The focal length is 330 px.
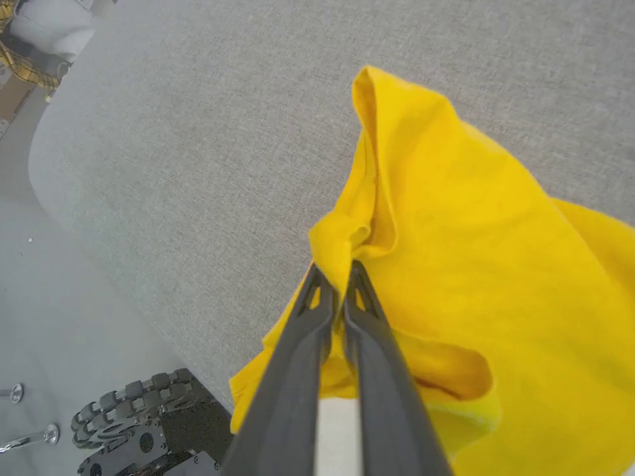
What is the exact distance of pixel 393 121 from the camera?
0.446 feet

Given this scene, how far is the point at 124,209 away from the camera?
26.2 cm

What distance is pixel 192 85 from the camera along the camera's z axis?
0.251m

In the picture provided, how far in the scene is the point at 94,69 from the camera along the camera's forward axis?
0.335 meters

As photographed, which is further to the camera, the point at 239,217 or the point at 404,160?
the point at 239,217

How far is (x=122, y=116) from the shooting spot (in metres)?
0.288

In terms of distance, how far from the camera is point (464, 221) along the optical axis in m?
0.132

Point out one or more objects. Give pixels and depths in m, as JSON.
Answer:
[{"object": "garment", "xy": [497, 251], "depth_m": 0.129}]

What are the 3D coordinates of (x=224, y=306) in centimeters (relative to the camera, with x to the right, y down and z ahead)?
(-5.6, 4.2, 20.1)

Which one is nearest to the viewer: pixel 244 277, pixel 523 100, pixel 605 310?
pixel 605 310

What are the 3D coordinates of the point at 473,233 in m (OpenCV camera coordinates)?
(0.064, -0.002, 0.131)

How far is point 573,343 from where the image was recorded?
4.68 inches

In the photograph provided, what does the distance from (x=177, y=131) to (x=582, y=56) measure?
24.9 cm

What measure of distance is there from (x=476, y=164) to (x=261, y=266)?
12.3 cm

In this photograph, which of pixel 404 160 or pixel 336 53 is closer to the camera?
pixel 404 160

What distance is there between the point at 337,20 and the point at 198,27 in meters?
0.133

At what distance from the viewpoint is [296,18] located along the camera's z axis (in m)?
0.220

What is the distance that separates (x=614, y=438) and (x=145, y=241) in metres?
0.279
